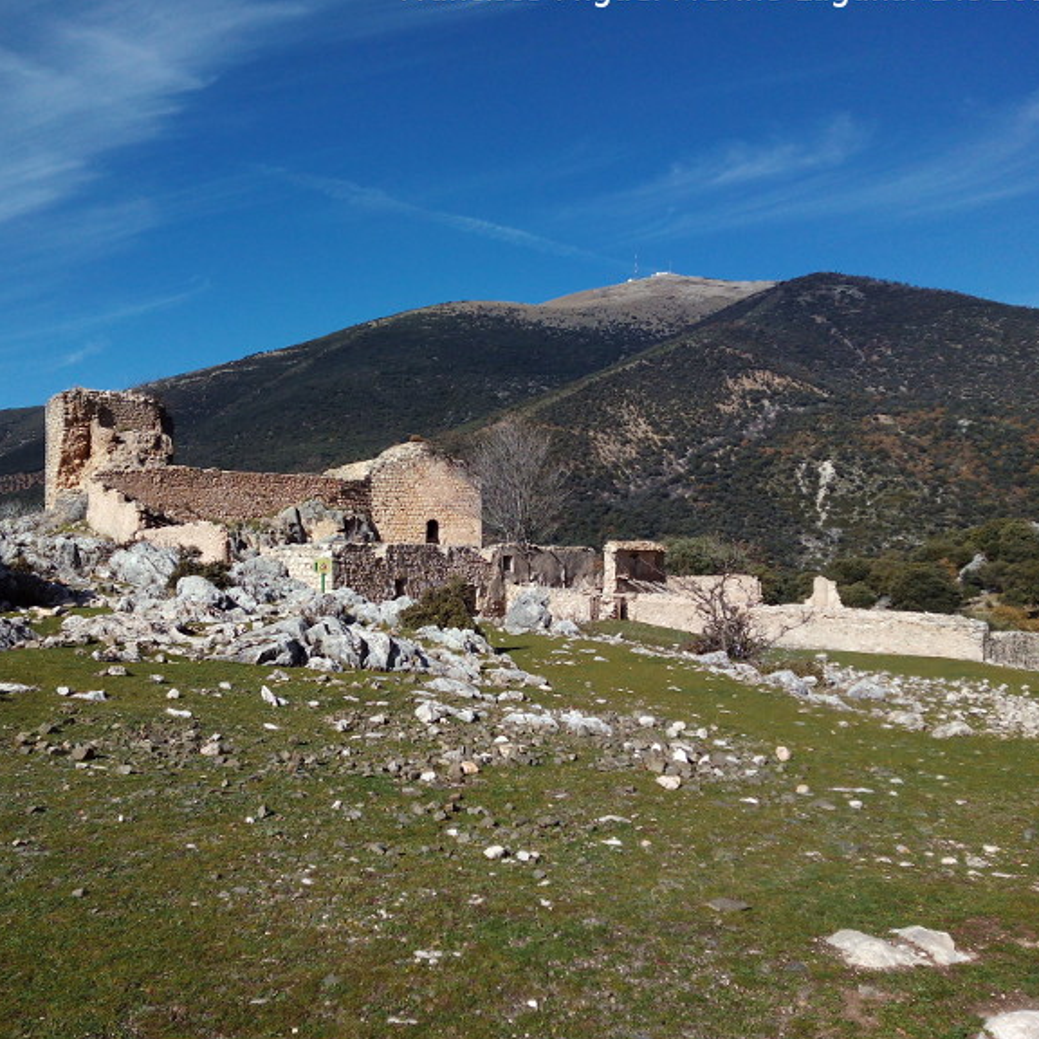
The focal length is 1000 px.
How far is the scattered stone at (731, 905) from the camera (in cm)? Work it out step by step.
Endpoints: (706, 905), (750, 905)
Actual size ≈ 24.7 cm
Size in pixels = 750 - 706 = 44 px
Distance = focal length × actual size / size in pixels = 1000 × 24.7 / 44 = 561.4 cm
